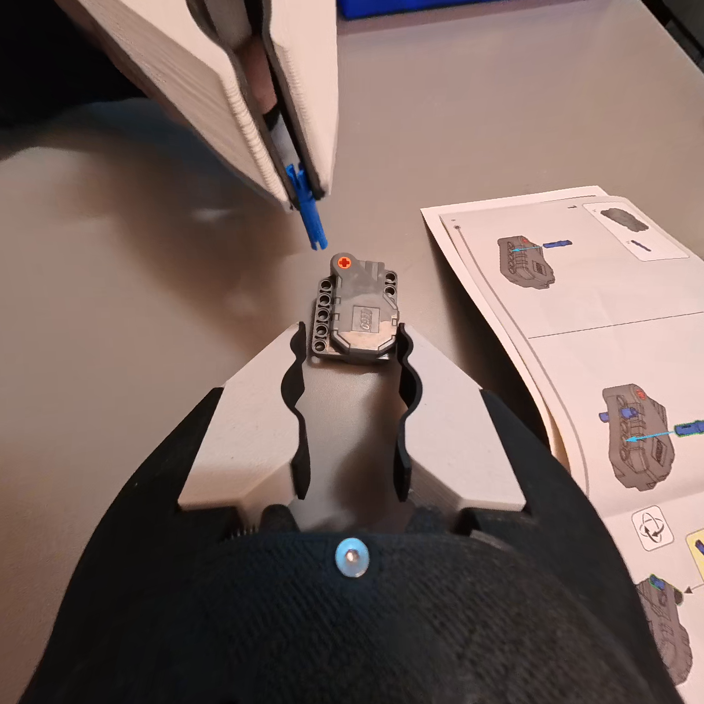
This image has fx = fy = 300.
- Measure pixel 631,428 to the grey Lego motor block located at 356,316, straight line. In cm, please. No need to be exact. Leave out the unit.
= 12
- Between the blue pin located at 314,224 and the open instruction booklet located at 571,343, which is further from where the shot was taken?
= open instruction booklet
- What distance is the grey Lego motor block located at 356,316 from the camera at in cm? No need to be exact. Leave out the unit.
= 14
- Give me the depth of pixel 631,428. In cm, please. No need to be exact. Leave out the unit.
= 11
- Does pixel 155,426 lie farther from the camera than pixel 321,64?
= Yes
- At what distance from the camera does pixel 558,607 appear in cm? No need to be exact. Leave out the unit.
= 4
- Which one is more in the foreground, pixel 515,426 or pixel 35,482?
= pixel 515,426
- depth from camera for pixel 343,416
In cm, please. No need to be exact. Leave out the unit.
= 14
